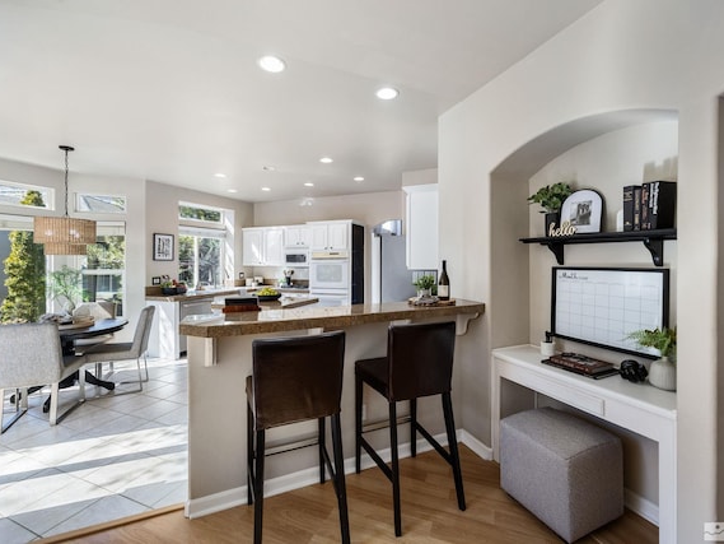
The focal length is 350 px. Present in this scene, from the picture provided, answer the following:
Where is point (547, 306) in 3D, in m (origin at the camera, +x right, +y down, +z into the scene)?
(1.28, 0.24, 2.36)

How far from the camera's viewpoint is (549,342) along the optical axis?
2.19 metres

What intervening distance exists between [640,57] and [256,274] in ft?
22.9

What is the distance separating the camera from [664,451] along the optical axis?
1.42 m

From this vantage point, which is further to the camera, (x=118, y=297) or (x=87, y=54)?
(x=118, y=297)

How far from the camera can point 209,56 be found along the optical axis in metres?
2.15

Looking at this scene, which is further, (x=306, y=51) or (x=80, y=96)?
(x=80, y=96)

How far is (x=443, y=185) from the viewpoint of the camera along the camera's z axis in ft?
9.41

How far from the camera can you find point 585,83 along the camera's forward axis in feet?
5.67

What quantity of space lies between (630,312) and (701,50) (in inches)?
47.5

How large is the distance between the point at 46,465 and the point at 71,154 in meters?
3.41

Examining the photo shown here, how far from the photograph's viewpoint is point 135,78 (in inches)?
94.8

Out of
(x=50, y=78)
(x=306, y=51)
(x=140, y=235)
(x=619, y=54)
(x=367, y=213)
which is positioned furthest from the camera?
(x=367, y=213)

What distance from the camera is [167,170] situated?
16.0 feet

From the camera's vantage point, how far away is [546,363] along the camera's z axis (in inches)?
79.9

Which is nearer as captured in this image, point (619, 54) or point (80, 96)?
point (619, 54)

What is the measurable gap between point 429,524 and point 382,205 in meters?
5.13

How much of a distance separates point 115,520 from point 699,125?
10.8 feet

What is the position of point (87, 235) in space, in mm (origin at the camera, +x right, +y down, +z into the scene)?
(-2944, -396, 3866)

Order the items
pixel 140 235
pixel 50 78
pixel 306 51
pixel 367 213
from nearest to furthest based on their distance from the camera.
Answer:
pixel 306 51
pixel 50 78
pixel 140 235
pixel 367 213

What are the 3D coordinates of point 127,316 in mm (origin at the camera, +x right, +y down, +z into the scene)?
(-3520, 673, 5405)

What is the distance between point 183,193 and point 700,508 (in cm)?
683

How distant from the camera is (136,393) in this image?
3952mm
